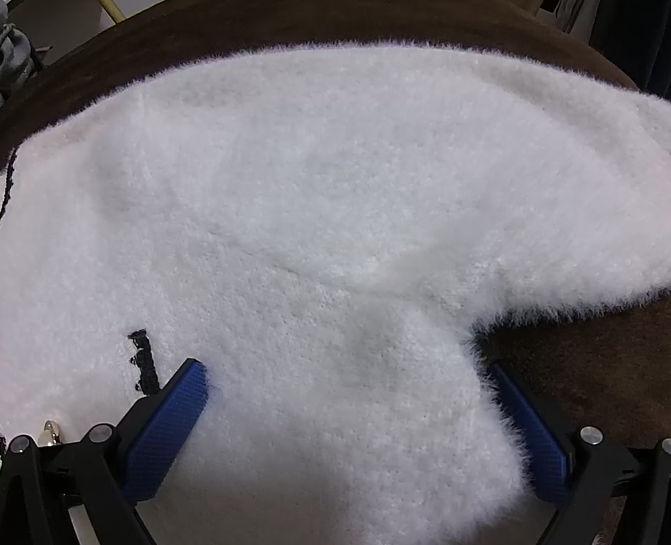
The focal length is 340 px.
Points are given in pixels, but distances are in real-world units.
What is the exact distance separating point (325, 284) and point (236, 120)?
0.292 ft

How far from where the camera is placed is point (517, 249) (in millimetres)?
95

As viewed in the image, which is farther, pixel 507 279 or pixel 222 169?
pixel 222 169

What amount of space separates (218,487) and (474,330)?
0.085 metres

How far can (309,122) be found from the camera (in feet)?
0.420

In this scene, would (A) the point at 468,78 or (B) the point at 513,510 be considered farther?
(A) the point at 468,78

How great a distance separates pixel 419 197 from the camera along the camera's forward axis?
10.6 centimetres

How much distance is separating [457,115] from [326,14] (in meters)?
0.167

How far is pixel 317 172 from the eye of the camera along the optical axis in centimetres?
11.4

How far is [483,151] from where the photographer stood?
11.7cm

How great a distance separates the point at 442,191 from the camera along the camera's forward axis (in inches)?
4.21

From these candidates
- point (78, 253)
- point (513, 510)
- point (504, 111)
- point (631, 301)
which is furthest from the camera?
point (504, 111)

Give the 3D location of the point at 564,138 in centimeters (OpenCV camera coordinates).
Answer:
(10.9, -6.4, 12.4)

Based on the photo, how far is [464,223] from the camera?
3.97 inches

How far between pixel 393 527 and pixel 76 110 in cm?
31.7

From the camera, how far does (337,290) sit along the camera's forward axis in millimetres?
93

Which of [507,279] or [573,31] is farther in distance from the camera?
[573,31]

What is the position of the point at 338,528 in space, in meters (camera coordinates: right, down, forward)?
(0.000, 0.064, 0.066)

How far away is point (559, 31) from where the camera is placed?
0.200m

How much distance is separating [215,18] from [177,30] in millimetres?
39

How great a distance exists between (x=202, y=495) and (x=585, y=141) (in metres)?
0.212

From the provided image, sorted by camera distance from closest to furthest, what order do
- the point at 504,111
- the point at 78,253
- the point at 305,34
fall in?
the point at 78,253 → the point at 504,111 → the point at 305,34

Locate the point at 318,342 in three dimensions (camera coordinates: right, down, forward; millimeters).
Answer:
(-5, 19, 88)
